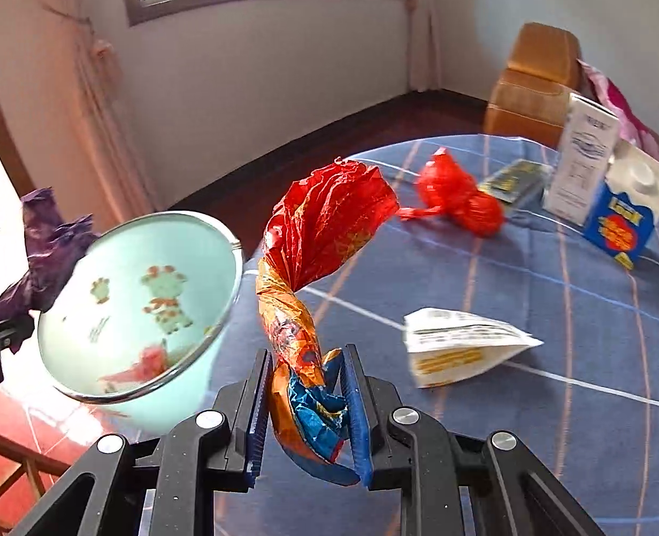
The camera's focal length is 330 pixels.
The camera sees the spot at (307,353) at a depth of 4.0in.
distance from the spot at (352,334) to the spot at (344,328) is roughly 0.3in
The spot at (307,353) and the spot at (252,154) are 58.2in apart.
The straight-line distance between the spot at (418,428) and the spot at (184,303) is 15.8in.
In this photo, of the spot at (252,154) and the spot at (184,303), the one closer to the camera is the spot at (184,303).
